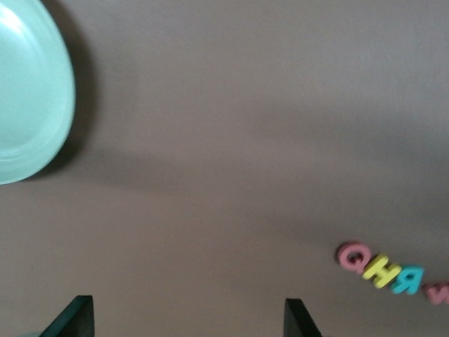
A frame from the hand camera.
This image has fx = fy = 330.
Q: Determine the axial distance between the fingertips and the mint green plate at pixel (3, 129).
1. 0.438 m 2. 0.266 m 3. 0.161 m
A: 3
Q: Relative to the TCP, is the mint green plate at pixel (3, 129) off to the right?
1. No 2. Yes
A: 1
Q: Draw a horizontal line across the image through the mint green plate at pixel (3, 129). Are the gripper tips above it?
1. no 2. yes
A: 1
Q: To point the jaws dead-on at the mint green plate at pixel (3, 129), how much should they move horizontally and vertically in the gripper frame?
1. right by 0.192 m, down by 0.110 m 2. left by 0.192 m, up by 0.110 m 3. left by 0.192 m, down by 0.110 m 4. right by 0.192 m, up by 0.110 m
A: 2
